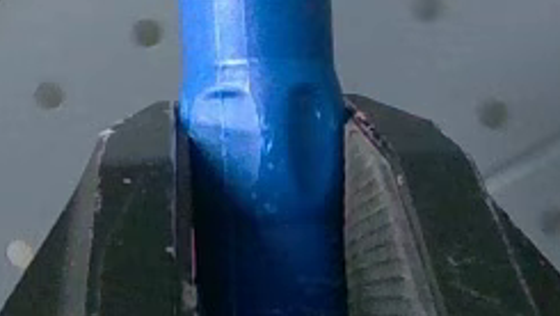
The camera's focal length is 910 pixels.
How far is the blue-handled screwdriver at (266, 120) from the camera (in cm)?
9.5
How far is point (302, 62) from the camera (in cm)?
9.3
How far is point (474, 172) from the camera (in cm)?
8.1
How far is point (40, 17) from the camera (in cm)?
21.6
